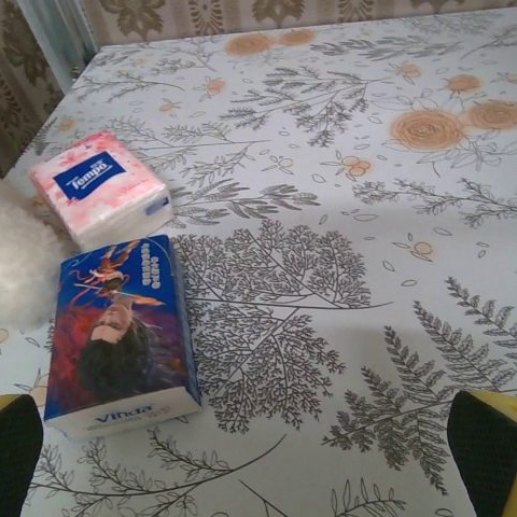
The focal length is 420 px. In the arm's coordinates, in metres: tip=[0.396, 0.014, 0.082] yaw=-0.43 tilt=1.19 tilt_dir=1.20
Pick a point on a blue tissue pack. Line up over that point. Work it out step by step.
Blue tissue pack: pixel (124, 324)
Going straight down, the gripper lands at: (271, 487)
Error right in the image ≈ -0.050 m
Error up in the image ≈ 0.052 m
Image right, in the arm's axes = (cos(yaw), sin(yaw)) = (cos(-0.43), sin(-0.43)) = (0.909, -0.417)
Image up, in the arm's axes = (-sin(yaw), cos(yaw)) = (0.417, 0.909)
Move = error right × image right + error up × image up = -0.050 × (0.909, -0.417) + 0.052 × (0.417, 0.909) = (-0.024, 0.068) m
Goal = tip + move = (0.396, 0.014) + (-0.024, 0.068) = (0.372, 0.082) m
Distance to move = √((-0.024)² + 0.068²) = 0.072 m
Already lined up (within 0.02 m)? 0.072 ≥ 0.02, so no
